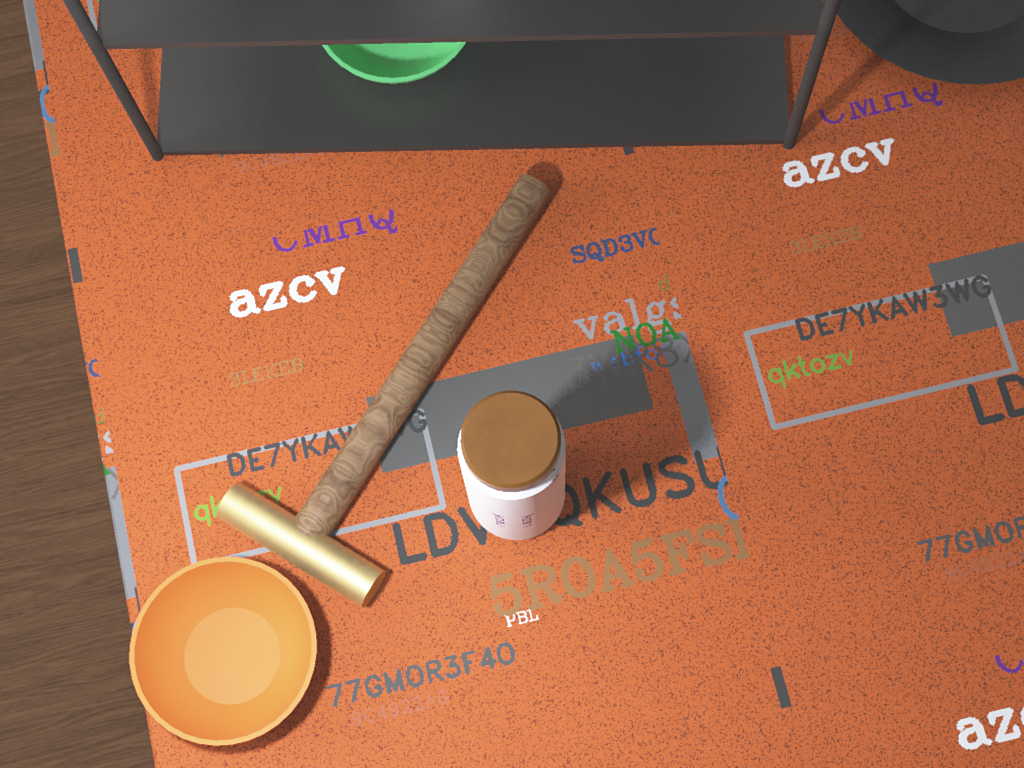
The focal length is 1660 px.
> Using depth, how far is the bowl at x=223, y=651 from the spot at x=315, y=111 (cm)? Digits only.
37
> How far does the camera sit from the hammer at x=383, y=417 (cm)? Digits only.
106
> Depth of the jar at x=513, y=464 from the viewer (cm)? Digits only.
93
